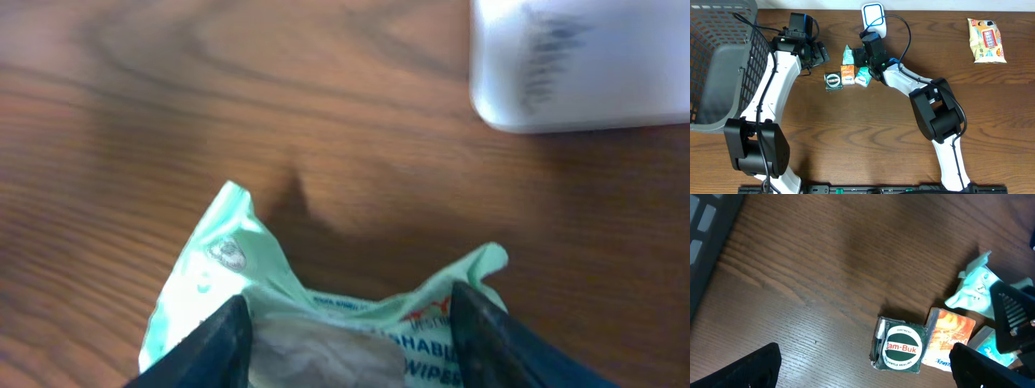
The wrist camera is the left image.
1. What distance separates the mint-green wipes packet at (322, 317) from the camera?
around 9.7 centimeters
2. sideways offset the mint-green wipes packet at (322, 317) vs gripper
left by 0.5 centimeters
